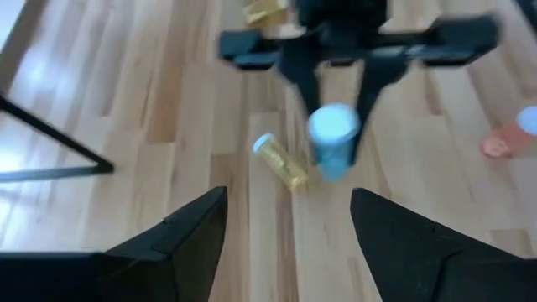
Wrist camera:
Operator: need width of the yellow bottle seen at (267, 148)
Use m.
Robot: 0.023 meters.
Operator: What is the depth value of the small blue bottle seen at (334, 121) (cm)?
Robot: 16.8 centimeters.
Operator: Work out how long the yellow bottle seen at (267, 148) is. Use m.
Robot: 0.063 meters.
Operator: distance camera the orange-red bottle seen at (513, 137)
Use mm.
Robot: 244 millimeters.
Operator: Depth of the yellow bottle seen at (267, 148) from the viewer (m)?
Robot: 0.285 meters.
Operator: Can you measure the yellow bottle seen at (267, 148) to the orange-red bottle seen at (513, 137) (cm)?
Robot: 22.8 centimeters.
